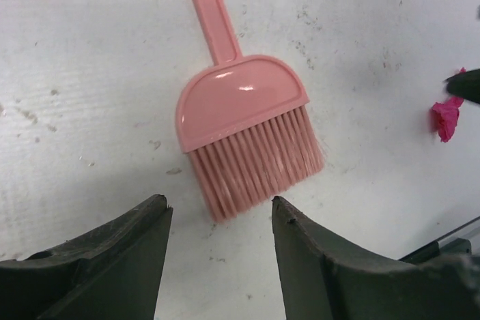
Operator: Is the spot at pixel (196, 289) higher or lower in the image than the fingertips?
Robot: Lower.
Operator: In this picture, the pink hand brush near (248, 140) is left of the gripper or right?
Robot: Right.
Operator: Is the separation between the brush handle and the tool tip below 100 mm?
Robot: No.
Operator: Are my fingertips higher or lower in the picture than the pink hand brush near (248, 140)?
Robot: Lower.
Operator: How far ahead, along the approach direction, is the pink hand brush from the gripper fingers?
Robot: Around 91 mm.
